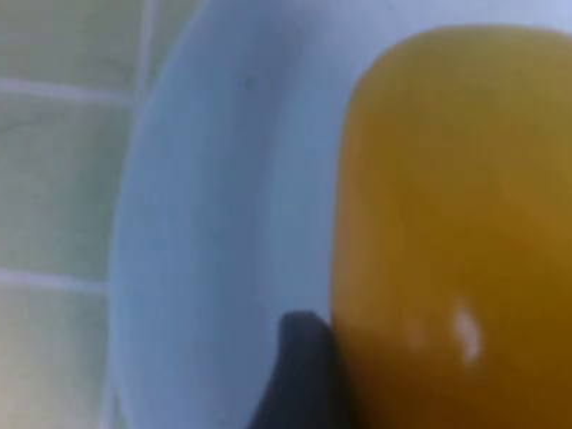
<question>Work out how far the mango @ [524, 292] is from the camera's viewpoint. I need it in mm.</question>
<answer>104 mm</answer>
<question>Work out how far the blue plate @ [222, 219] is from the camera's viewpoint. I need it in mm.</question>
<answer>173 mm</answer>
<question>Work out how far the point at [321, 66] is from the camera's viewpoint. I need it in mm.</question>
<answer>171 mm</answer>
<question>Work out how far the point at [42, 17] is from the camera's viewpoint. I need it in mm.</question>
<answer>172 mm</answer>
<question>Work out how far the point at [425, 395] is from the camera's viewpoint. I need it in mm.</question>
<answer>106 mm</answer>
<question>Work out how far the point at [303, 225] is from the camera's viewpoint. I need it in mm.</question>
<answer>176 mm</answer>
